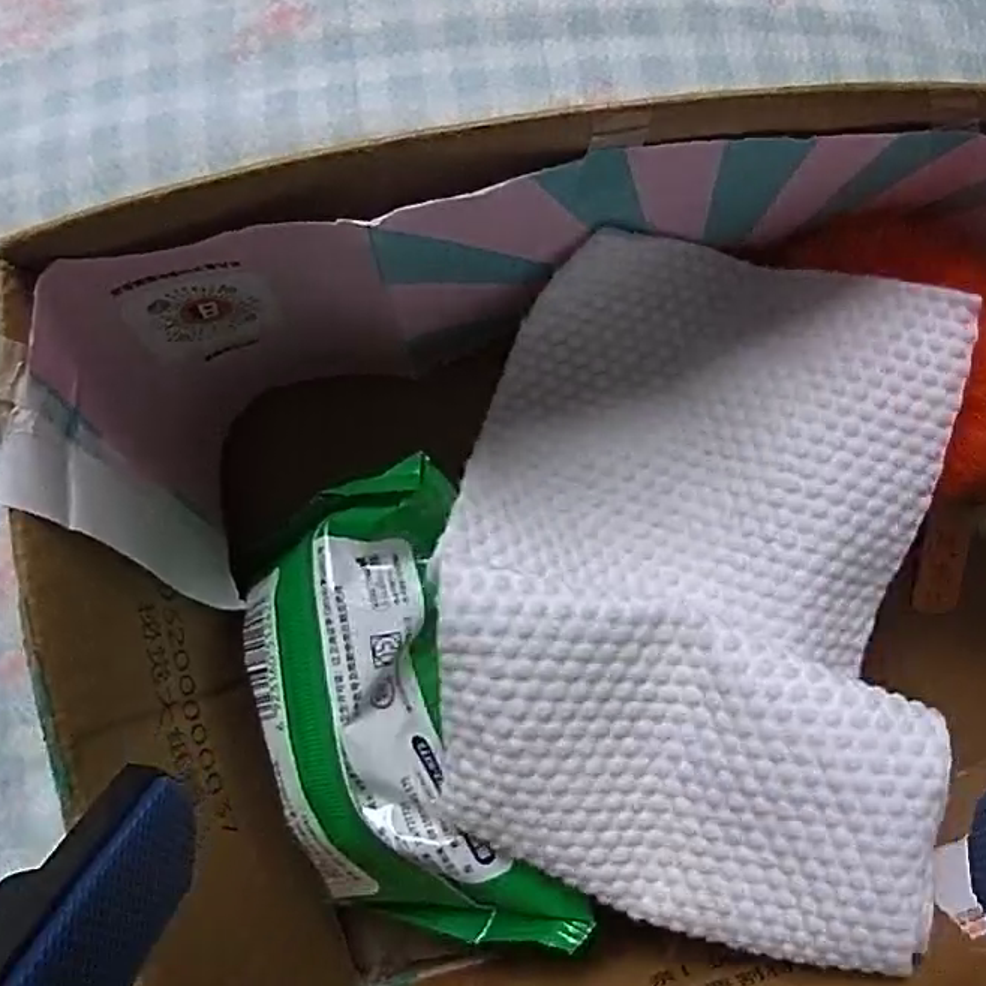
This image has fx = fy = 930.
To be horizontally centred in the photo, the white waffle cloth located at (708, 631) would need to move left.
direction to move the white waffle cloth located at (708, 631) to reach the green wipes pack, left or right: left
